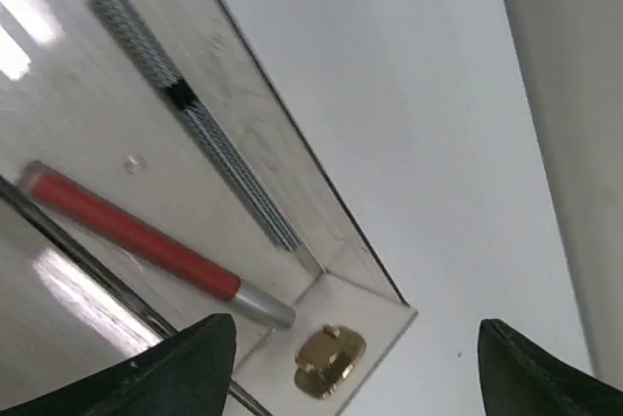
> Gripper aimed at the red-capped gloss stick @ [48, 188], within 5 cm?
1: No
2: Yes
1
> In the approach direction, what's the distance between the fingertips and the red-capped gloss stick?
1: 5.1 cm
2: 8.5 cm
1
